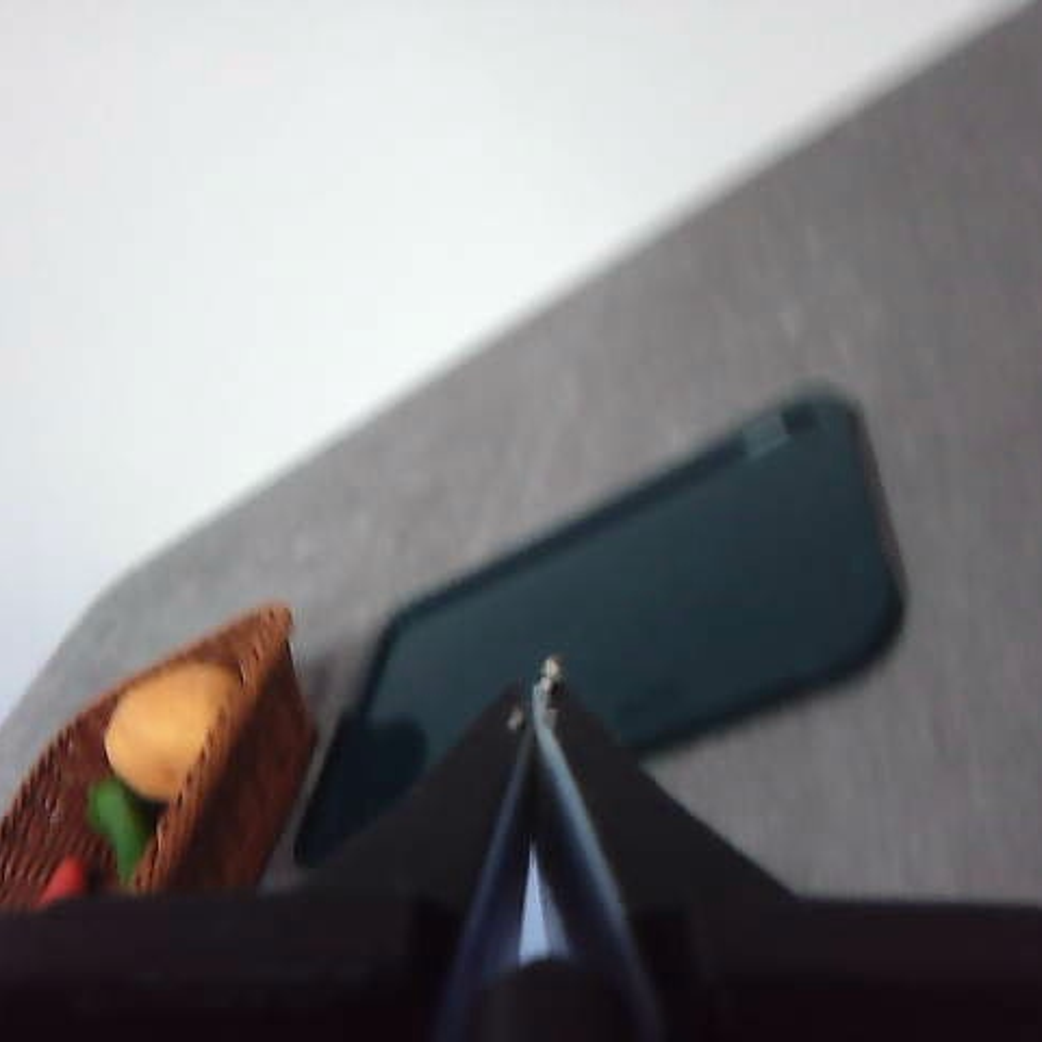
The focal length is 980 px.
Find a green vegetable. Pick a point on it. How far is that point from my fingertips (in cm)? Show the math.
Where the fingertips would meet: pixel (541, 753), depth: about 12.3 cm
Green vegetable: pixel (118, 815), depth: about 46.6 cm
Forward = object depth - fingertip depth = 46.6 - 12.3 = 34.3 cm
Right of the fingertips: about -19.8 cm
Down from the fingertips: about 11.1 cm
Straight-line distance = sqrt(forward^2 + right^2 + down^2) = sqrt(34.3^2 + (-19.8)^2 + 11.1^2) = 41.1 cm
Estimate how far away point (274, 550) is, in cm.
77.7
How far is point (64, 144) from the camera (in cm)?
78.5
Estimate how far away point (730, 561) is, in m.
0.365
